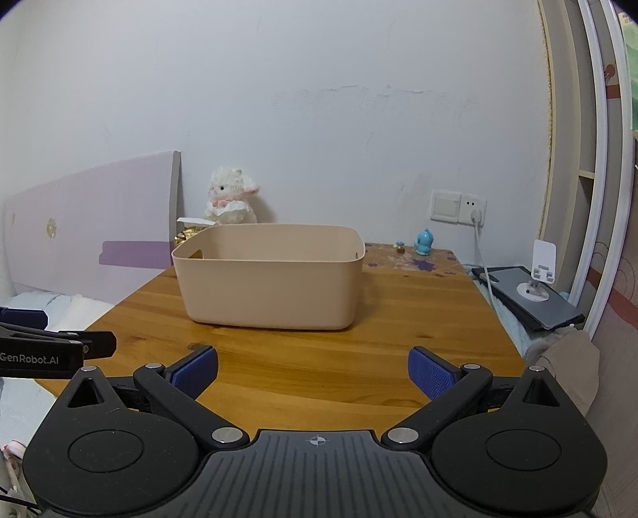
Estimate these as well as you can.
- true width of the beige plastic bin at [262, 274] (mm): 273
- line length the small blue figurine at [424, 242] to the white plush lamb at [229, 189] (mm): 547
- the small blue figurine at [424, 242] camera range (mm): 760
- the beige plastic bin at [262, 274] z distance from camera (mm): 399
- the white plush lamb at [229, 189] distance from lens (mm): 772
